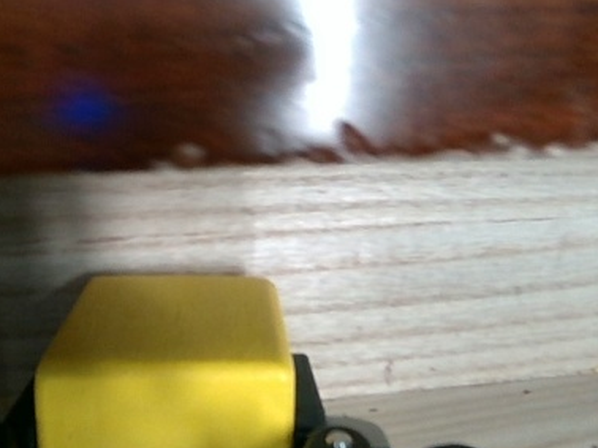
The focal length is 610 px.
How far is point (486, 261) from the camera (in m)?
0.188
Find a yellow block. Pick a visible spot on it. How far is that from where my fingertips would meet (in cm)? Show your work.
Where the fingertips would meet: pixel (181, 387), depth ≈ 16.4 cm
Yellow block: pixel (166, 382), depth ≈ 11.8 cm
Forward = object depth − fingertip depth = 11.8 − 16.4 = -4.6 cm
Right of the fingertips ≈ 0.0 cm
Down from the fingertips ≈ -1.8 cm
Straight-line distance = √(forward² + right² + down²) = √((-4.6)² + 0.0² + (-1.8)²) = 4.9 cm
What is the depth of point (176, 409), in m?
0.118
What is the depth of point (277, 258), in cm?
17.8
